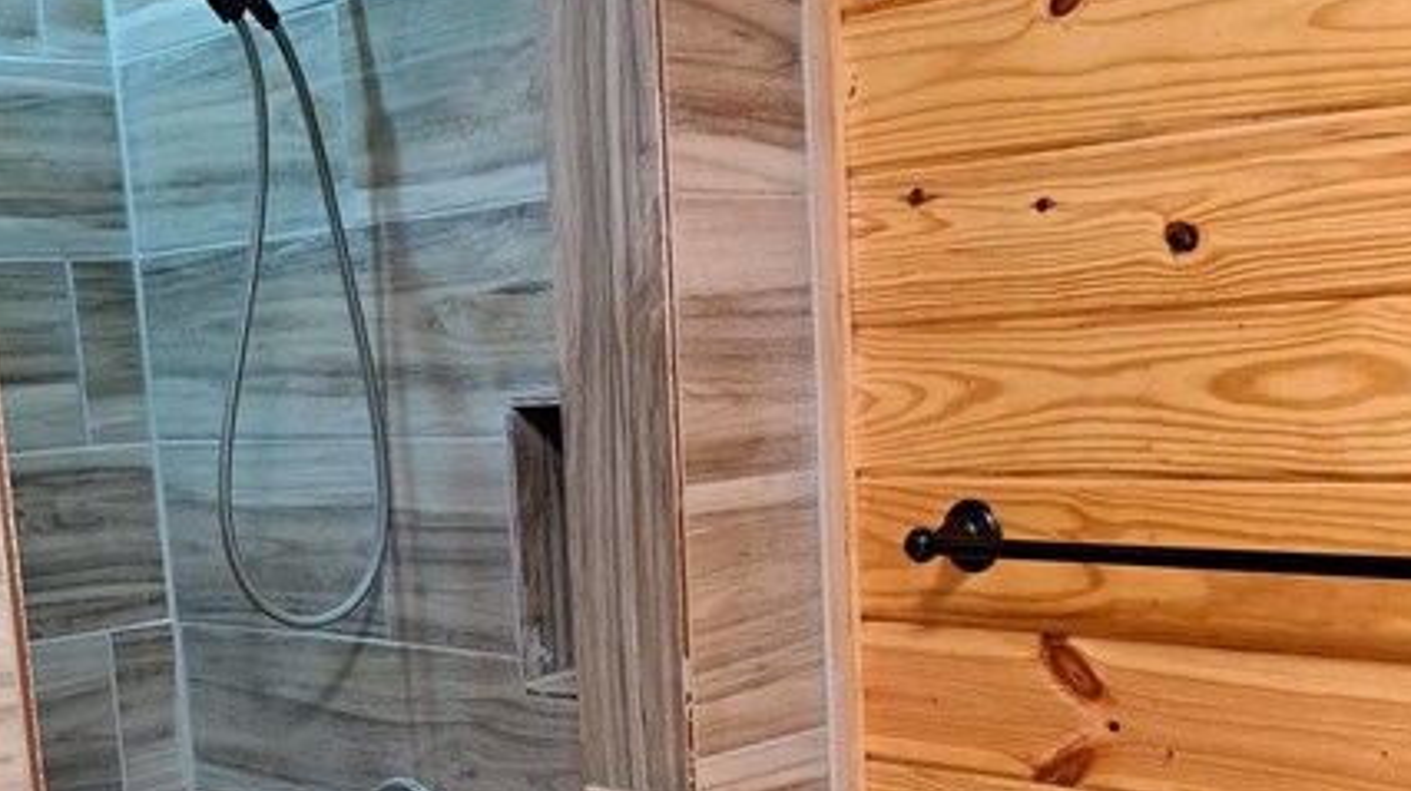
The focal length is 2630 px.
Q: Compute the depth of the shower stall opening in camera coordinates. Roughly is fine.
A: It's 2.5m away.
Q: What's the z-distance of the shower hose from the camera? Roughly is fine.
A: Estimated at 2.4m.
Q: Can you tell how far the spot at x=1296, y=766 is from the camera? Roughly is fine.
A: I'd say 1.7m.
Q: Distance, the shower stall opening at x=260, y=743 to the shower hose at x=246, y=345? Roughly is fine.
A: I'd say 0.4m.
